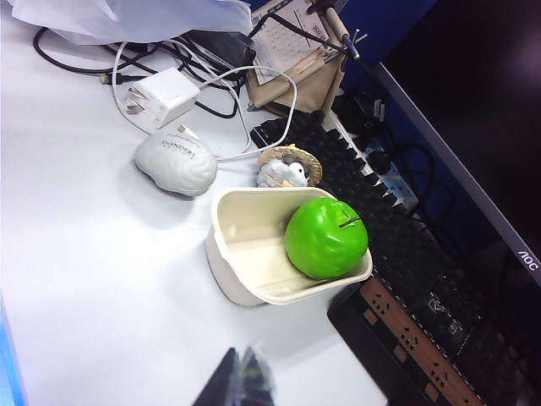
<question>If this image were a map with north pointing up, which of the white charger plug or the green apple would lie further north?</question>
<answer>the white charger plug</answer>
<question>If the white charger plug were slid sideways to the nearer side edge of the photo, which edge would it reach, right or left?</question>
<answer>left</answer>
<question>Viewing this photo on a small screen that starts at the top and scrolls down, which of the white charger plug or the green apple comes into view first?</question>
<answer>the white charger plug</answer>
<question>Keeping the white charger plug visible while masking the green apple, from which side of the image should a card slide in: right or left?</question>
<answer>right</answer>
